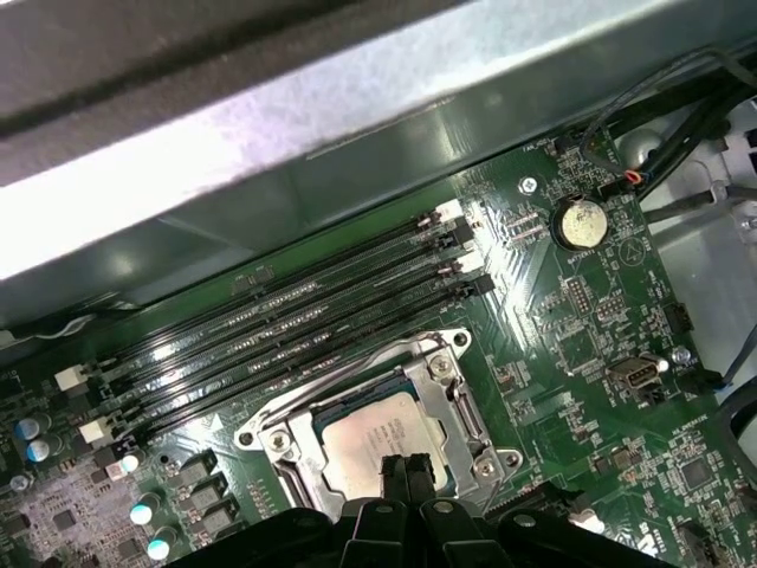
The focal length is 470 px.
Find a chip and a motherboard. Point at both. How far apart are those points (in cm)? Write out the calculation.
Chip: at (694, 472), depth ≈ 20.7 cm
Motherboard: at (490, 324), depth ≈ 19.6 cm
Offset in the image plane ≈ 11.6 cm
Depth offset = 20.7 - 19.6 = 1.1 cm
Total distance = √(offset in the image plane² + depth offset²) = √(11.6² + 1.1²) = 11.7 cm
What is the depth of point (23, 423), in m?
0.17
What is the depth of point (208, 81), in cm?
3.8
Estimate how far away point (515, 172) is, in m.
0.20
